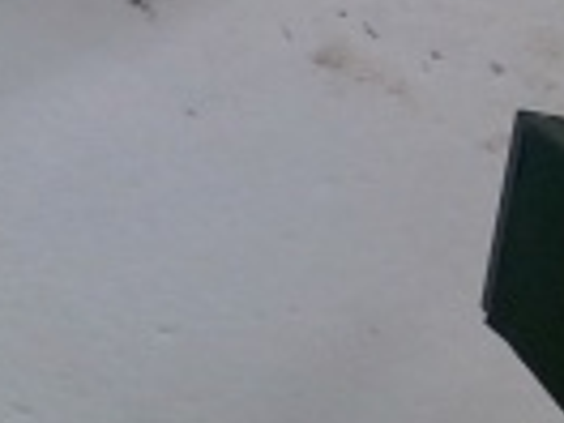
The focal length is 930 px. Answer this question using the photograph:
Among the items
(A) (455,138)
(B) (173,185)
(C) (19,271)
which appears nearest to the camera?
(C) (19,271)

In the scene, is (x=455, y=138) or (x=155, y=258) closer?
(x=155, y=258)

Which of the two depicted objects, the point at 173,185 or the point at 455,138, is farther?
the point at 455,138

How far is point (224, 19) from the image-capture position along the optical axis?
0.24 metres

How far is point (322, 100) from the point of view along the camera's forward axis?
22.2 cm

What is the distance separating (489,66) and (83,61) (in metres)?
0.10

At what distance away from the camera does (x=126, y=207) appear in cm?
19.3

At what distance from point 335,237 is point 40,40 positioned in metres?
0.09

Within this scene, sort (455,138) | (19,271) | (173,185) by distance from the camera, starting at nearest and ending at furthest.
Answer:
(19,271)
(173,185)
(455,138)

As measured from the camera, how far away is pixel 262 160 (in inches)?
8.17

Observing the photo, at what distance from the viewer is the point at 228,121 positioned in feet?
0.70

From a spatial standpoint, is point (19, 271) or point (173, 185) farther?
point (173, 185)

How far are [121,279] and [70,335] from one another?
0.02m

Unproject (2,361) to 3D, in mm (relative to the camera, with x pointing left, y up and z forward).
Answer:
(51, -28, 165)

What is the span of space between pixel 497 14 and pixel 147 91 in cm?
9.4

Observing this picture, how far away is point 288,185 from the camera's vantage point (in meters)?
0.20

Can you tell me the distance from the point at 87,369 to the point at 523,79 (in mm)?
129

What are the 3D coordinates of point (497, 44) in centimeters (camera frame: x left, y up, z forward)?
(-5.1, 4.1, 24.3)

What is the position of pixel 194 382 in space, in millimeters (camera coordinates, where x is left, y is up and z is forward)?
(16, -30, 169)

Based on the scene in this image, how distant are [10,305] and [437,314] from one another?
80 mm

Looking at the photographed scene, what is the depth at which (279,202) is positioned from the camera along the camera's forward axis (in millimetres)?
200

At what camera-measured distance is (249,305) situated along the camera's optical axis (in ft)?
0.59

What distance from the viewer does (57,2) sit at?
0.24 meters
